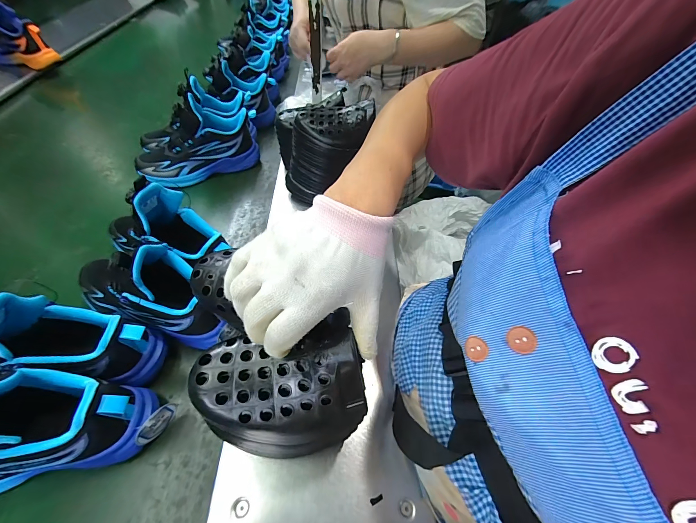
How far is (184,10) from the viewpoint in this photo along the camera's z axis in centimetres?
191.6

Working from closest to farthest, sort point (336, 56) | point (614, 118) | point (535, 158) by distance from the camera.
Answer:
point (614, 118) < point (535, 158) < point (336, 56)

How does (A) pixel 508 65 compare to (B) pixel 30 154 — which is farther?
(B) pixel 30 154

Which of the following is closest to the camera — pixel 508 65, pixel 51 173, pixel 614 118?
pixel 614 118

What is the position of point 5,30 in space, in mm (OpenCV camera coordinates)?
(-1083, -732, 931)

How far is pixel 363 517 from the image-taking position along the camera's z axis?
0.31 m

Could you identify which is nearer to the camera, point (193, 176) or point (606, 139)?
point (606, 139)

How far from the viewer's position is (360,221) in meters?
0.21

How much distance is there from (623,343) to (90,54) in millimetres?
1685

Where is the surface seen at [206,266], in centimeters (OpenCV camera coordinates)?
(-13.9, 0.5, 28.9)

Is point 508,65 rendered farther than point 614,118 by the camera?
Yes

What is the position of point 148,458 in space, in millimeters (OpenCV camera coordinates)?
(-235, 232, 346)

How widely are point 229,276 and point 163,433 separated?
0.27m

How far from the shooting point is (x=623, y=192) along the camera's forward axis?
0.15 meters

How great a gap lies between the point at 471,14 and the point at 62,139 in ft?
4.06

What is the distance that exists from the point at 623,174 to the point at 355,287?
16.5cm

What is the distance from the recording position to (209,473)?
0.34m

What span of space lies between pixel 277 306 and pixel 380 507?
26.7 cm

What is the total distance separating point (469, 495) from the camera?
0.25m

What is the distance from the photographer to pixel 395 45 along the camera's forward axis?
0.56 m

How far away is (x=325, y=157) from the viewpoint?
20.16 inches

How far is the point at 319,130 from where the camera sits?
0.49 meters

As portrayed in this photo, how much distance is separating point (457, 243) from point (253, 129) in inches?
23.39
